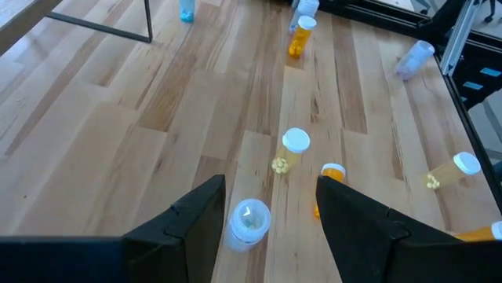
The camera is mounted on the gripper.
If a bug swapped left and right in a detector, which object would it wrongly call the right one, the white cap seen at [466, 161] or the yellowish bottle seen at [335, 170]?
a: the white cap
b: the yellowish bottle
b
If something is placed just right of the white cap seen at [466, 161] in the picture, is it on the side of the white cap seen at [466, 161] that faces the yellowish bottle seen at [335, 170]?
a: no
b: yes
a
